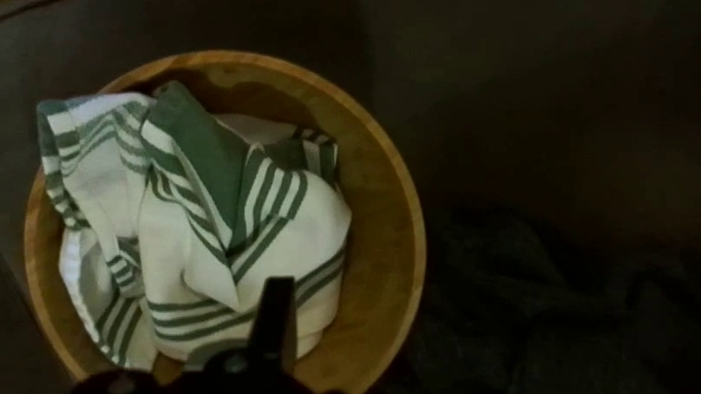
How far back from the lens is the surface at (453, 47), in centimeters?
~59.1 cm.
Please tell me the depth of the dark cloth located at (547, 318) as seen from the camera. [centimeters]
~52.4 cm.
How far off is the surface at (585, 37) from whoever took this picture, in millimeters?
~613 mm.
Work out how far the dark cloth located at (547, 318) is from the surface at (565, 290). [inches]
~1.1 in.
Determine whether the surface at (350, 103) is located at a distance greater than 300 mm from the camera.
Yes.
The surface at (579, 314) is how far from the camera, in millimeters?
~526 mm.
